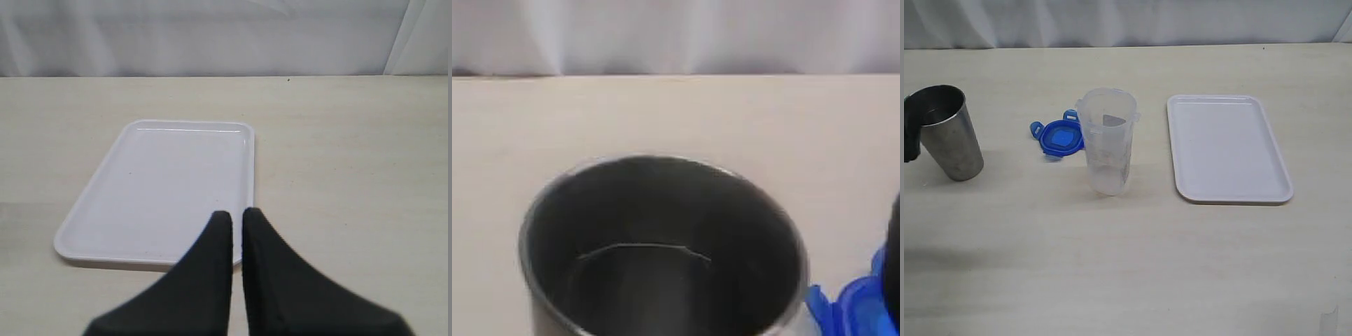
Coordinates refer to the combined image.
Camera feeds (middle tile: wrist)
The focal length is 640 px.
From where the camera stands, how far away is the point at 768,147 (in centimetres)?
52.2

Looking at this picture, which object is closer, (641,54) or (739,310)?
(739,310)

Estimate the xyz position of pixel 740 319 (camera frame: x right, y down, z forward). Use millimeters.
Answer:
(23, 54, 242)

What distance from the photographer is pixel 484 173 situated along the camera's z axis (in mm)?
458

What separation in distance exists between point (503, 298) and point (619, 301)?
140mm

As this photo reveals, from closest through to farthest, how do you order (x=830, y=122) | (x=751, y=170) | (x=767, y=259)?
(x=767, y=259), (x=751, y=170), (x=830, y=122)

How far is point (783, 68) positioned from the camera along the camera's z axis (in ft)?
2.043

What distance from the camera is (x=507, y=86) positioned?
561 mm

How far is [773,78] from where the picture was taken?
0.623 meters

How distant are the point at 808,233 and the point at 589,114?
0.204m

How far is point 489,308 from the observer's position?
0.362 m

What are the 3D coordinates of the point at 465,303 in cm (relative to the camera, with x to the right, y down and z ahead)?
(-11.6, 7.4, 36.1)

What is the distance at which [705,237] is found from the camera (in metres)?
0.253

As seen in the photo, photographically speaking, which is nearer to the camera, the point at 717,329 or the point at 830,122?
the point at 717,329

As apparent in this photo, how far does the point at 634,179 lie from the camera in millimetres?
244

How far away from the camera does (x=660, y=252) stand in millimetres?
259

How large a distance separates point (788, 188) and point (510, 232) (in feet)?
0.663

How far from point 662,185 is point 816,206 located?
24.4 centimetres

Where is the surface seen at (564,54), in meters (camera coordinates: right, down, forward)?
(-0.101, -0.102, 0.567)

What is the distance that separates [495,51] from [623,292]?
358mm

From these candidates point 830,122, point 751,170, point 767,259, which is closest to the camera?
point 767,259

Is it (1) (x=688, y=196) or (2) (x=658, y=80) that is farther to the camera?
(2) (x=658, y=80)

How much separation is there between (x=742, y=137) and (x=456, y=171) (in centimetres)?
22.7
